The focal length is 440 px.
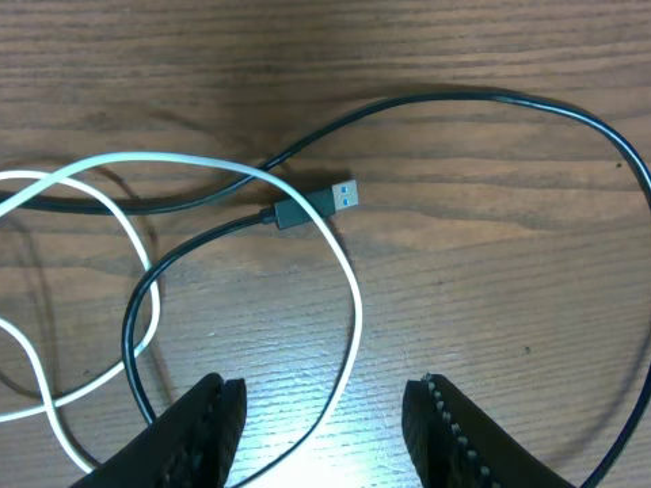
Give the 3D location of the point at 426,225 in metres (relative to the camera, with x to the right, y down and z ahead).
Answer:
(0.048, -0.009, 0.211)

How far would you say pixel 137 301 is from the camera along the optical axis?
192mm

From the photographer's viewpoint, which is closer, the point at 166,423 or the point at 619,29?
the point at 166,423

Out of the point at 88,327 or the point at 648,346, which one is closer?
the point at 88,327

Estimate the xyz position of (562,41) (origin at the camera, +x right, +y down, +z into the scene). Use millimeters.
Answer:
(117, -100, 215)

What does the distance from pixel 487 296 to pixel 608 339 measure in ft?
0.229

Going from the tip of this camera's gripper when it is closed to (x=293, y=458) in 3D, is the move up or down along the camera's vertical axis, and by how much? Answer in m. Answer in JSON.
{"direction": "down", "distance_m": 0.068}

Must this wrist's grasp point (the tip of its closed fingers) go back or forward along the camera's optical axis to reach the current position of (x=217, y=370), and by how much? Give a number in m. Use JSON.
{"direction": "forward", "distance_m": 0.107}

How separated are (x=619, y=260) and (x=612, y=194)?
34mm

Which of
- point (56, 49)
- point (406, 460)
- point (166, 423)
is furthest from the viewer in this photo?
point (406, 460)

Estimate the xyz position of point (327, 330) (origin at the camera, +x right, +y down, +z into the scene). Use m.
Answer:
(0.001, 0.040, 0.207)

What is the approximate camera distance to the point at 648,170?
0.222 metres

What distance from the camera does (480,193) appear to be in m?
0.213

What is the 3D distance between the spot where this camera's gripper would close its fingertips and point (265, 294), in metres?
0.112

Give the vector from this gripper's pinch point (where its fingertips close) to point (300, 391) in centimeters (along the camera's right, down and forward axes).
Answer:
(-1.1, 3.5, 11.2)

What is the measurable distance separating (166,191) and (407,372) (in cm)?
14.1

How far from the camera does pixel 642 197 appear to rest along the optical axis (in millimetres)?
223

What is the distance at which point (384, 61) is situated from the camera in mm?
206

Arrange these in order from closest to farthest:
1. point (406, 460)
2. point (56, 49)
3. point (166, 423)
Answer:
point (166, 423) → point (56, 49) → point (406, 460)

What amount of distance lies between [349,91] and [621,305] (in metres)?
0.175

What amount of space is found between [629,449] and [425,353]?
0.124 metres

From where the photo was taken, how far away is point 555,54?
0.215m

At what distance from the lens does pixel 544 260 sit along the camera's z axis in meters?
0.218

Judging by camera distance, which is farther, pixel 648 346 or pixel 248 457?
pixel 648 346

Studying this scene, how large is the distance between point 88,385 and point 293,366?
0.300ft

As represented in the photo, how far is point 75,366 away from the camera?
19.6cm

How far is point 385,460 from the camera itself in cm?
21.3
